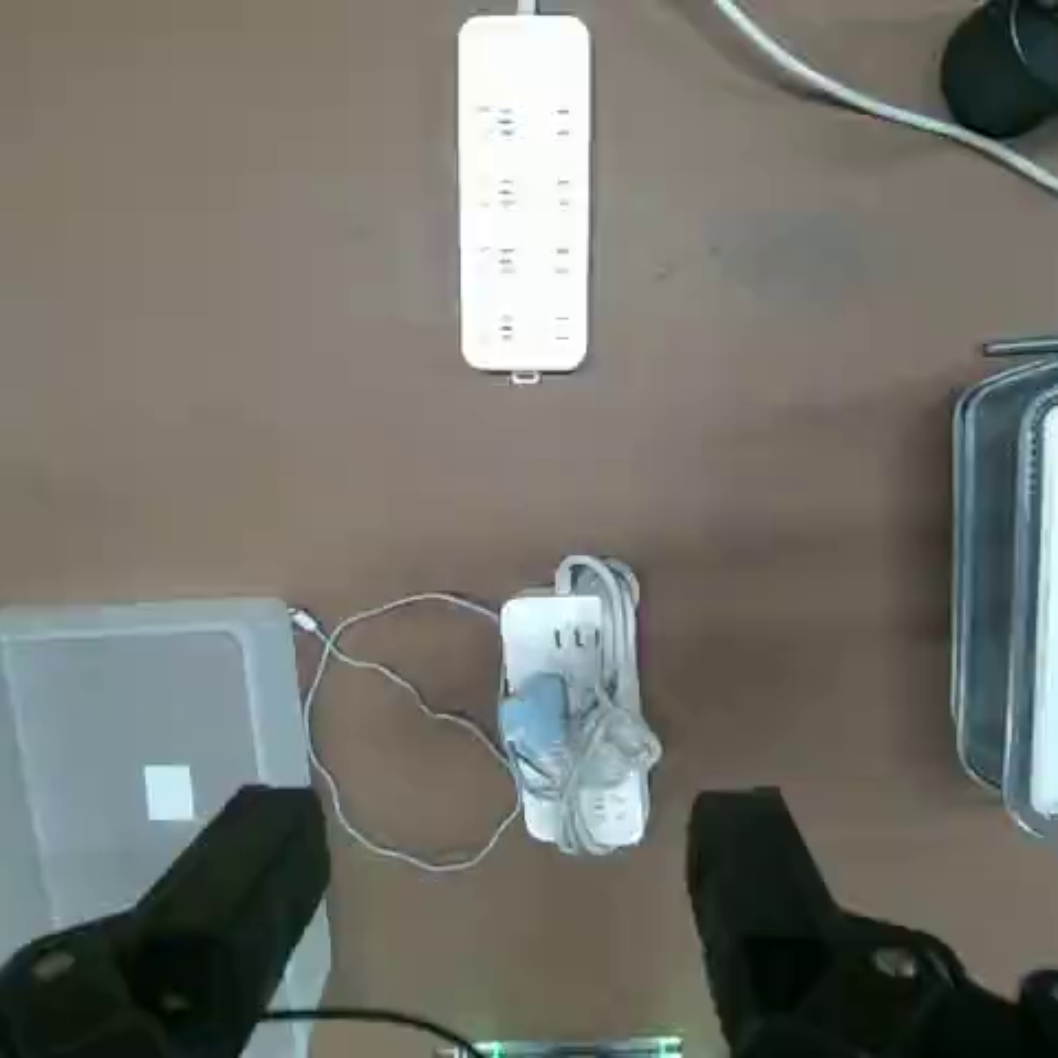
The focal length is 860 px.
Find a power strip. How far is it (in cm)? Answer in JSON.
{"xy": [521, 186], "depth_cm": 53.3}
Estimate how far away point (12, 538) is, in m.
0.603
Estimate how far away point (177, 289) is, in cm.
56.8
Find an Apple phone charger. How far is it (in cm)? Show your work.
Location: (170, 790)
Opposite edges: (169, 765), (169, 821)
Size in the image = 821 - 765 = 56 px
Actual size: about 4.4 cm
Depth = focal length * actual size / size in the image = 860 * 4.4 / 56 = 67.6 cm
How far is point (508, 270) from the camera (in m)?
0.542
